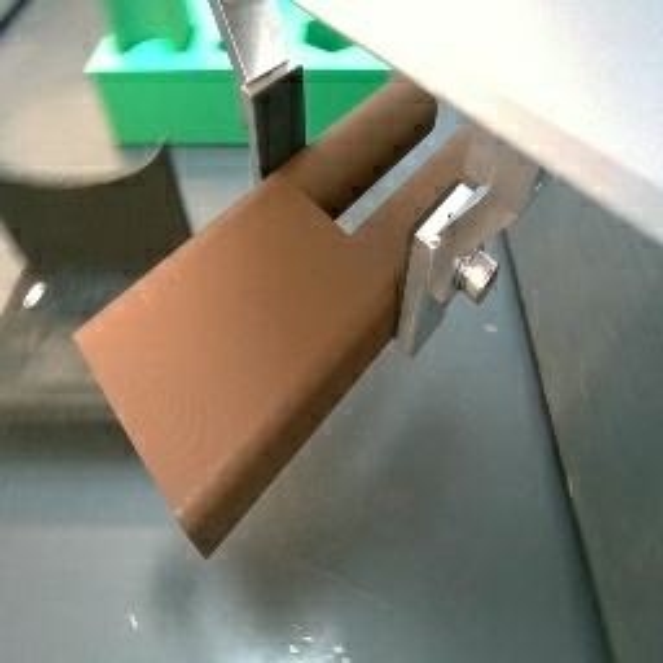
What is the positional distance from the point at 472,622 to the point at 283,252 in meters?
0.145

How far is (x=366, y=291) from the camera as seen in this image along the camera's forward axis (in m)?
0.123

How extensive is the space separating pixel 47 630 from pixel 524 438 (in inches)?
9.37

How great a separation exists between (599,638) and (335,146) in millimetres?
190

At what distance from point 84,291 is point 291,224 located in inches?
7.41

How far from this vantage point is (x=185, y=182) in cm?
31.8

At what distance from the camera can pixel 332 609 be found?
7.03 inches

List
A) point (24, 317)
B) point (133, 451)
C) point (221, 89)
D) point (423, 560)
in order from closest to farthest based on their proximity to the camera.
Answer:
point (423, 560) → point (133, 451) → point (24, 317) → point (221, 89)

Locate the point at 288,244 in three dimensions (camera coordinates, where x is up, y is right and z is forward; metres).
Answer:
(0.021, -0.011, 0.131)

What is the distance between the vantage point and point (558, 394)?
0.689 feet

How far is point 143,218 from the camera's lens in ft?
0.799

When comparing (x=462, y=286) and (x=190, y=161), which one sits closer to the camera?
(x=462, y=286)

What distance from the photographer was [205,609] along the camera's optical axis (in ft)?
0.588

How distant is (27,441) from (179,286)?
16.2 centimetres

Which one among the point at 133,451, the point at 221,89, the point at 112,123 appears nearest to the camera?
the point at 133,451

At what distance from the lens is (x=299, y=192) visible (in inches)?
5.59

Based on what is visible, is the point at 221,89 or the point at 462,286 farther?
the point at 221,89

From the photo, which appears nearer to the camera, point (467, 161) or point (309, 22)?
point (467, 161)

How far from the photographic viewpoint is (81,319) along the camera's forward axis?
0.247 metres

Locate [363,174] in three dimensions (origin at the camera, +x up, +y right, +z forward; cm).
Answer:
(4.7, 1.6, 16.2)

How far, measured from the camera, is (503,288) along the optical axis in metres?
0.260

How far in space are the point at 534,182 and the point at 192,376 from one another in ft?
0.306

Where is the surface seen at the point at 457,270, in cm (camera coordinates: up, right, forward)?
(1.3, 3.8, 11.6)
